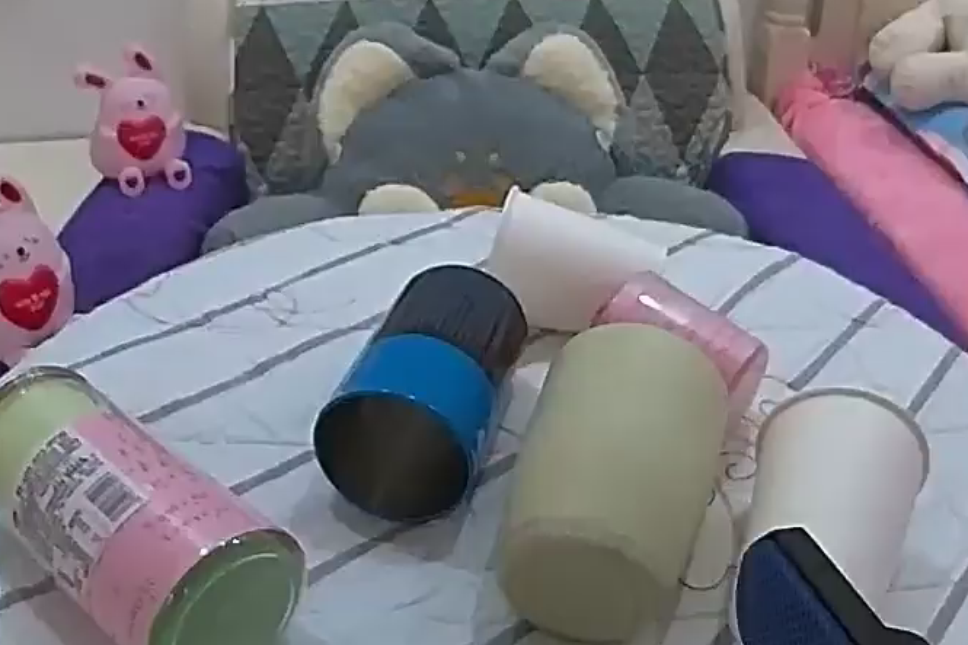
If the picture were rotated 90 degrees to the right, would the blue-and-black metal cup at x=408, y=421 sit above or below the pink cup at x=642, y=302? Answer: above
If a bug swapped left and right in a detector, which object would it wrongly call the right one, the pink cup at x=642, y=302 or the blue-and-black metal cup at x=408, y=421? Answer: the blue-and-black metal cup
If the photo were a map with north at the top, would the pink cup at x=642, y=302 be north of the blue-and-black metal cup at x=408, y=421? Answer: yes
